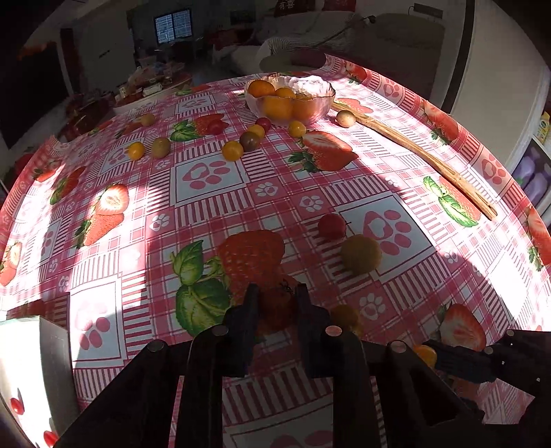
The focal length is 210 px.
Operator: Distance, the surface at (446, 131) to the surface at (351, 127)?
[A] 0.17 m
[B] 0.30 m
Robot: A
Operator: If you measured from the camera, would the surface at (262, 170) or the surface at (399, 211) be closer?
[A] the surface at (262, 170)
[B] the surface at (399, 211)
Robot: B
Operator: nearer the camera? the surface at (206, 337) or the surface at (446, 131)
[A] the surface at (446, 131)
[B] the surface at (206, 337)
Robot: B
Operator: Estimate how far from the lens the surface at (351, 127) is.
[A] 0.26 m
[B] 0.37 m
[C] 0.13 m
[D] 0.18 m
Robot: A
Operator: Find the distance between the surface at (176, 257) and the camera.
[A] 0.03 m
[B] 0.29 m
[C] 0.14 m
[D] 0.07 m
Robot: C
Operator: What is the distance between the camera and the surface at (362, 109)?
[A] 0.30 m
[B] 0.56 m
Robot: A
Operator: How far is the surface at (362, 109) from the surface at (399, 211)?
[A] 1.15 m
[B] 0.24 m
[C] 0.53 m
[D] 2.50 m
Robot: B
